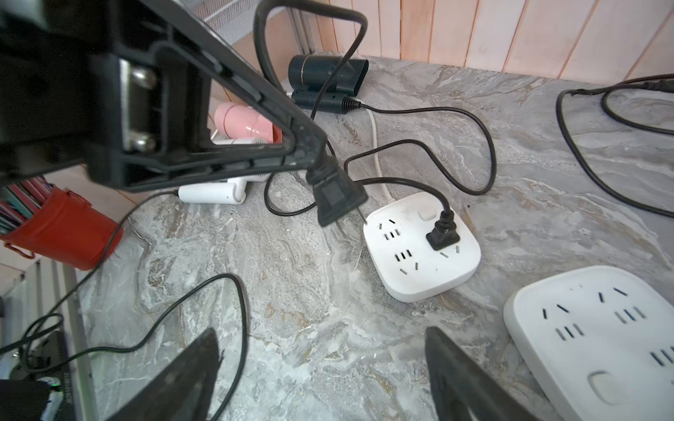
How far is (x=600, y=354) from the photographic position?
0.540 feet

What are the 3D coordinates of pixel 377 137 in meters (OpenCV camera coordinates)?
(0.090, -0.109, 0.389)

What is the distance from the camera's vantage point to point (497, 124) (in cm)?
33.5

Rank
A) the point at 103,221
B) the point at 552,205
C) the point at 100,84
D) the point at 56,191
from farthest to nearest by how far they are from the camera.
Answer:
the point at 103,221
the point at 56,191
the point at 552,205
the point at 100,84

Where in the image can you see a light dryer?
[215, 192]

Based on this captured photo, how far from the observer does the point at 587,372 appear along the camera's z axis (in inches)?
6.38

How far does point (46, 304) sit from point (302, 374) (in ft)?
1.534

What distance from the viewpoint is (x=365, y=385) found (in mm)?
215

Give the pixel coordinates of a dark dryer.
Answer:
(328,74)

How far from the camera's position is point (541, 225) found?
0.247m

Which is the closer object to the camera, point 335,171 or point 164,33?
point 164,33

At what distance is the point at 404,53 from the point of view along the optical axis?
20.58 inches

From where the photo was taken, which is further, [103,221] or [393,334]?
[103,221]

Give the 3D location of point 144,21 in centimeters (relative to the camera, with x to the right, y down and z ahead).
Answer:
(-5.6, -5.4, 7.3)

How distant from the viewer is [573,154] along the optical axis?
280 millimetres

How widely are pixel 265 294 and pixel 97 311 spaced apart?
28.0 cm

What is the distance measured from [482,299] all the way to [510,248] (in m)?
0.062

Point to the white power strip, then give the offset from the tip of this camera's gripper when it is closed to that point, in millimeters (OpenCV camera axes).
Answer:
[400, 276], offset (75, 13, 135)

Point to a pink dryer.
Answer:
(243,121)

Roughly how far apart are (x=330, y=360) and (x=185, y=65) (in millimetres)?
248

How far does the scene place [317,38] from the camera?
2.177ft
